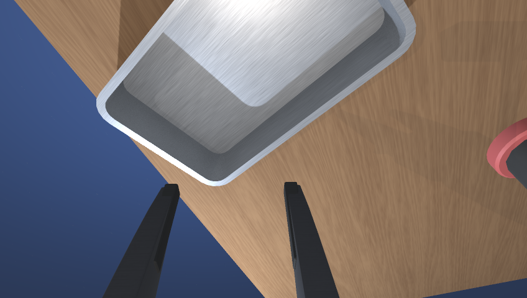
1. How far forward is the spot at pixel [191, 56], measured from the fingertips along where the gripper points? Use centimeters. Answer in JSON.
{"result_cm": 19.0}
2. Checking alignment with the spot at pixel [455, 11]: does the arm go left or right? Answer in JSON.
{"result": "right"}
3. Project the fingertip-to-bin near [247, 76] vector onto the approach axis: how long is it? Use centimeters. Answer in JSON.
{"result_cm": 19.1}
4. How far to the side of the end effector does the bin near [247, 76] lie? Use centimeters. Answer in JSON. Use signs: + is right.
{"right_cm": 0.5}
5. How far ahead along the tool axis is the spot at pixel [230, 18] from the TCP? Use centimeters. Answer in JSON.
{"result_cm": 18.9}
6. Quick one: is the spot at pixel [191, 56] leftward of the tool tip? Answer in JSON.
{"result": true}
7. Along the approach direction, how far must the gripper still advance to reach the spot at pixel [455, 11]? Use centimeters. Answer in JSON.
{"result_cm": 19.1}
